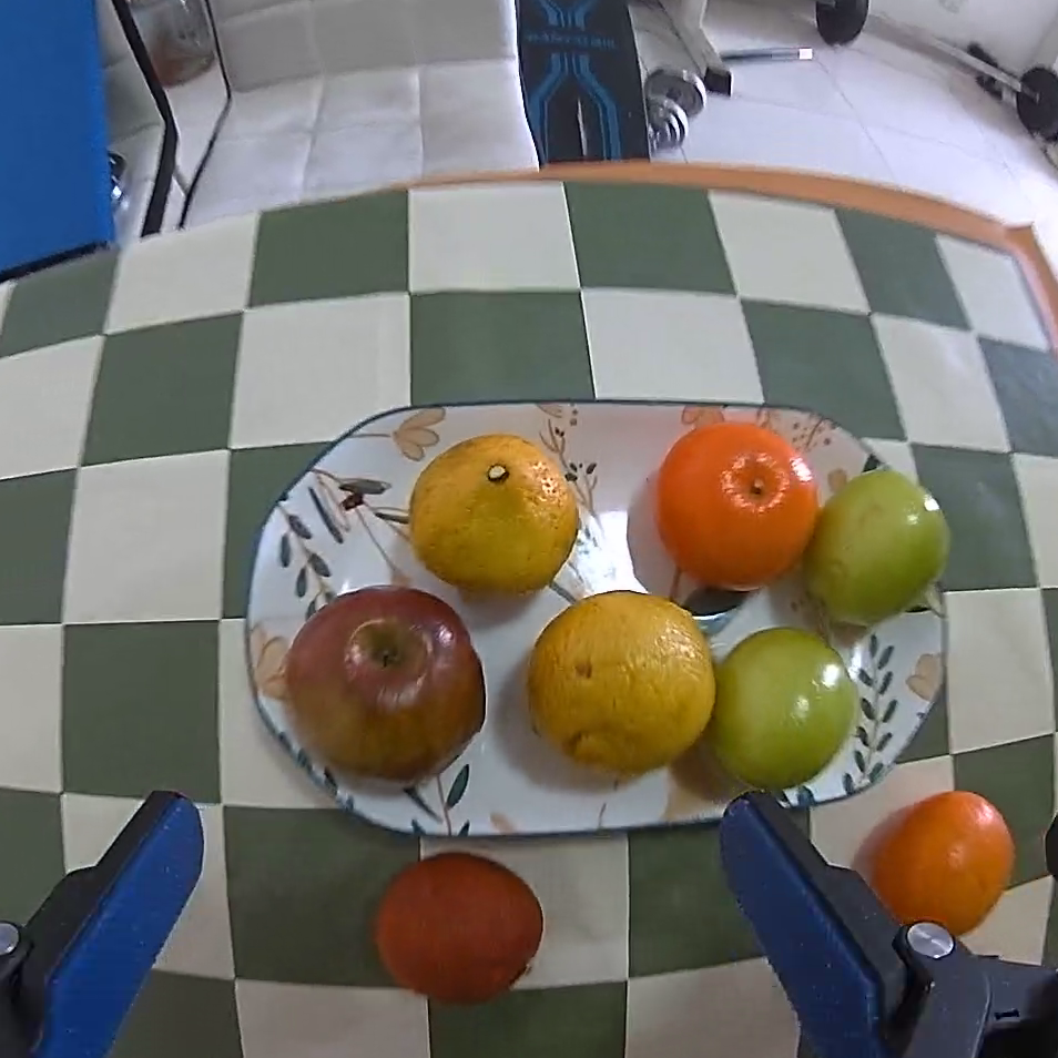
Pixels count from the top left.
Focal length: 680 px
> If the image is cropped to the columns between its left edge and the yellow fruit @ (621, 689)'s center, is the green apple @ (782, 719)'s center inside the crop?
No.
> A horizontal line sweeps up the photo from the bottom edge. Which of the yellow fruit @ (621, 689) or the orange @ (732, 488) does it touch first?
The yellow fruit.
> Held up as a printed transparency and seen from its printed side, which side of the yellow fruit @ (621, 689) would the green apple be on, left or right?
Right.
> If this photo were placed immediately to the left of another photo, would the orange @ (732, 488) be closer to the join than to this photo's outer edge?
Yes.
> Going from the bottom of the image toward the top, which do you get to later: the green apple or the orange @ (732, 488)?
The orange.
